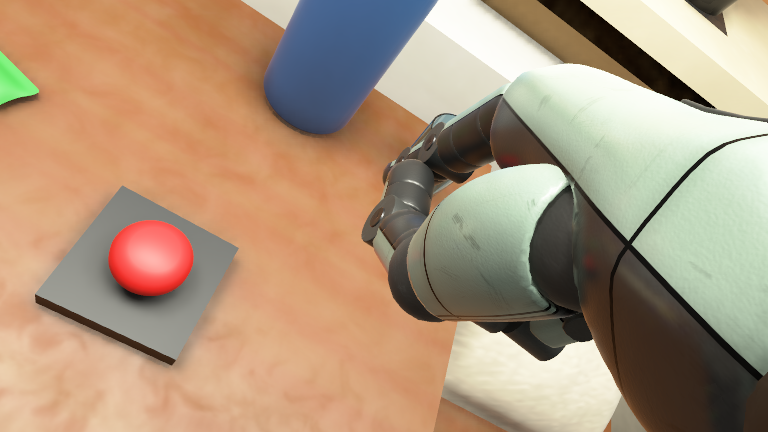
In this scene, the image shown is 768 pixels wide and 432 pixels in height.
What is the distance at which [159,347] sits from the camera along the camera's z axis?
40.7 cm

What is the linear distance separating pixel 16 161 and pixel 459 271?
464mm

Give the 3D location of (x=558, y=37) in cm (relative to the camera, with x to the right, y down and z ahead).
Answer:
(36.7, -37.5, 111.4)

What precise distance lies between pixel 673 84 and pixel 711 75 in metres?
0.264

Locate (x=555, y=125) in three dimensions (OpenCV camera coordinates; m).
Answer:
(0.033, -0.017, 0.101)

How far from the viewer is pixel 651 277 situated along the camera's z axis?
64mm

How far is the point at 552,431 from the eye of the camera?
0.812 m

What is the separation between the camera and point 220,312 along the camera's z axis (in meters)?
0.462

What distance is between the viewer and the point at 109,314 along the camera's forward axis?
1.313 ft

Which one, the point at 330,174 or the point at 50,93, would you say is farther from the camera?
the point at 330,174

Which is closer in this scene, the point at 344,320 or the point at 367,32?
the point at 367,32

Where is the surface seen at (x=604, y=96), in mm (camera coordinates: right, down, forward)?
(41, -22, 98)

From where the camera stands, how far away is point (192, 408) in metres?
0.417

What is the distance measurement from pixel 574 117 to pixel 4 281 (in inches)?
17.33

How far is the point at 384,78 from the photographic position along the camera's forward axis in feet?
3.596

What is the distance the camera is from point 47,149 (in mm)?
452

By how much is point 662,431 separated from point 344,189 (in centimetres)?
53.1

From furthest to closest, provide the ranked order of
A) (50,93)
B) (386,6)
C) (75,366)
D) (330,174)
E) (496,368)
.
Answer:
(496,368) → (330,174) → (50,93) → (386,6) → (75,366)

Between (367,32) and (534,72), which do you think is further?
(367,32)

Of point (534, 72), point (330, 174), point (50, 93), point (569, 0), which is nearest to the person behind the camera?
point (534, 72)

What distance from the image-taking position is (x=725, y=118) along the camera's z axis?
0.252 feet

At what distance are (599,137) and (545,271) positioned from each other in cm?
2.4
